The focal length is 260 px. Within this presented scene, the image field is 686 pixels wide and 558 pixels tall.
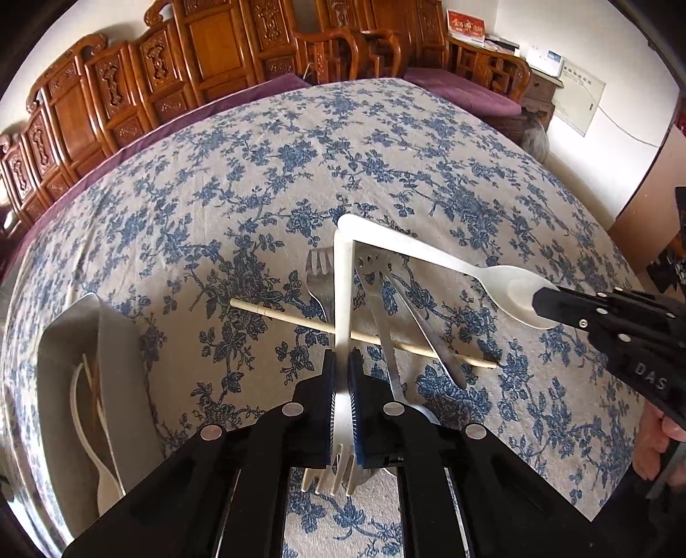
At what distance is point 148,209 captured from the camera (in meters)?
0.261

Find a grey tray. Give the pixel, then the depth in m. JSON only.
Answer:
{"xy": [124, 365], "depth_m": 0.139}

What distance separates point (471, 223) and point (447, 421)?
18.0 cm

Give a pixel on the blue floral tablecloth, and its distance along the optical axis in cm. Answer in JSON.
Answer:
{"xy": [256, 172], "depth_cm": 27.6}

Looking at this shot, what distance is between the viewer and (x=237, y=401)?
15.7 centimetres

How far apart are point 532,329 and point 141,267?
370mm

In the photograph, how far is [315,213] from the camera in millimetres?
236

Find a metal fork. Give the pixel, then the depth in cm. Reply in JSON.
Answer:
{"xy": [320, 274], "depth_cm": 20.3}

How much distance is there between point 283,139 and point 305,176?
10.5 centimetres

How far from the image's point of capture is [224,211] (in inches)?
9.63

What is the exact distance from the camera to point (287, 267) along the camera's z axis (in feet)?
0.681

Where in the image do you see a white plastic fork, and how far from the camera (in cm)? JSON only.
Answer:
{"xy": [345, 296], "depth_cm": 12.7}

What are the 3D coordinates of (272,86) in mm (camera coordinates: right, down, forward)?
(-269, -783, 750)

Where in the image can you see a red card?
[464,28]

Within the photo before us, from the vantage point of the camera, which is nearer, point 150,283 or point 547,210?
point 150,283

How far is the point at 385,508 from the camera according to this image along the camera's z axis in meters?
0.120

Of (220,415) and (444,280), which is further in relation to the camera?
(444,280)

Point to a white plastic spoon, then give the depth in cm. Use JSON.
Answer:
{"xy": [471, 268], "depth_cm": 14.5}

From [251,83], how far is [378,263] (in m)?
1.105

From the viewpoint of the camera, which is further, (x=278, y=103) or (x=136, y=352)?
(x=278, y=103)

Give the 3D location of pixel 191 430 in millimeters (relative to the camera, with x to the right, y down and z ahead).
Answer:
(-106, 97, 144)

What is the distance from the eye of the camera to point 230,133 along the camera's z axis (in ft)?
1.122

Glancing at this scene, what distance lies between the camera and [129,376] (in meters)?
0.140
